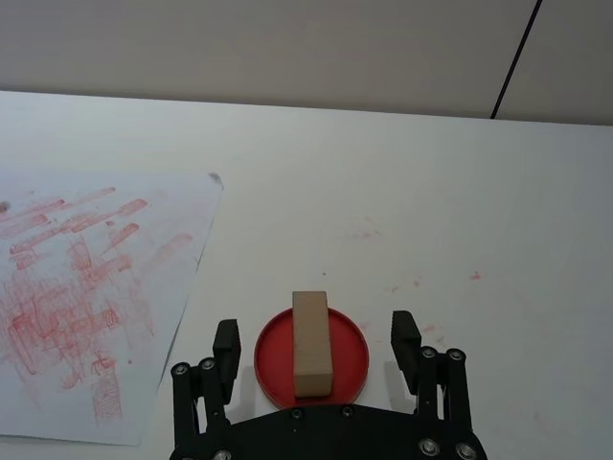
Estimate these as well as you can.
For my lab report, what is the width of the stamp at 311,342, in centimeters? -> About 1.9 centimeters
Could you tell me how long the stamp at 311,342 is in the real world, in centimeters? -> About 5.5 centimeters
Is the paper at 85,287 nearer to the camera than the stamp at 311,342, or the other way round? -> The stamp
